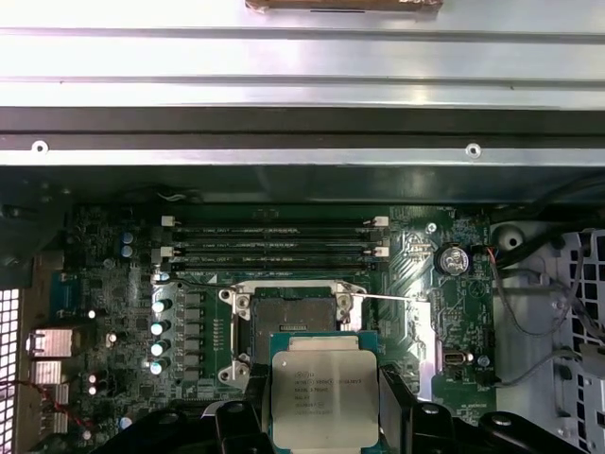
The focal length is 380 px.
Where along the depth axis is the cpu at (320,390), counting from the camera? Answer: Around 0.147 meters.
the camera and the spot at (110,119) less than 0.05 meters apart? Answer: No.
